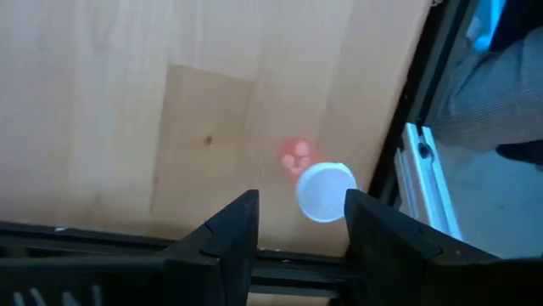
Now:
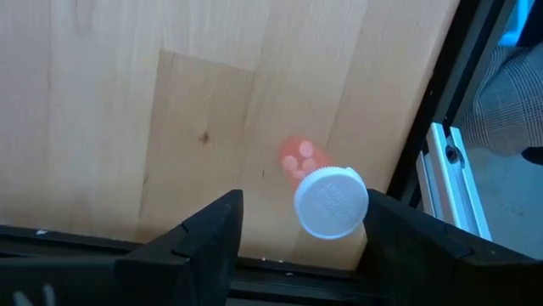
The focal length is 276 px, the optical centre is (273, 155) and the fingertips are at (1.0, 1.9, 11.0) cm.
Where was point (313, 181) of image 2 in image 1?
[310, 176]
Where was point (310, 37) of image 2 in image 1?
[301, 49]
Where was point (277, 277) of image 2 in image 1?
[275, 264]
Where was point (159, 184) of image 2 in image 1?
[168, 183]
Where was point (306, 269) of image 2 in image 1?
[301, 256]
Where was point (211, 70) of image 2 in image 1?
[214, 81]
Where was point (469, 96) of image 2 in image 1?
[438, 99]
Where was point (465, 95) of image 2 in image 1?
[433, 99]
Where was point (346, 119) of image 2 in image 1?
[334, 120]
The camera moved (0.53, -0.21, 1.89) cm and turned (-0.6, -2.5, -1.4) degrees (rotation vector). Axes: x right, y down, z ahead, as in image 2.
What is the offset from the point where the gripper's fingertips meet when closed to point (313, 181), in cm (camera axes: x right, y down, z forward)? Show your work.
Match in image 1: (310, 176)
Lens distortion: small, but there's too little parallax to triangulate reliably
Depth by eye: about 8.8 cm
Right of the camera = (x - centre x) * depth / focal length = (313 - 273) * 8.8 / 276 = 1.3 cm
Down from the camera = (y - centre y) * depth / focal length = (181 - 155) * 8.8 / 276 = 0.8 cm
From the fingertips = (right, down, depth) - fingertips = (1.3, 0.8, 8.8) - (1.0, 1.9, 11.0) = (0.3, -1.1, -2.2) cm
Between the fingers? maybe
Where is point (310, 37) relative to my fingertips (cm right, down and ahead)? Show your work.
Match in image 1: (301, 49)
Lens distortion: small
Without the rotation = (301, 49) rotated by (0.6, 2.5, 1.4) degrees = (316, 46)
Disparity in y = 46 - 37 = 9 px, too small to triangulate
Depth by eye: about 14.0 cm
Right of the camera = (x - centre x) * depth / focal length = (310 - 273) * 14.0 / 276 = 1.9 cm
Down from the camera = (y - centre y) * depth / focal length = (37 - 155) * 14.0 / 276 = -6.0 cm
From the fingertips = (right, down, depth) - fingertips = (1.9, -6.0, 14.0) - (1.0, 1.9, 11.0) = (0.9, -7.9, 3.0) cm
Between the fingers? no
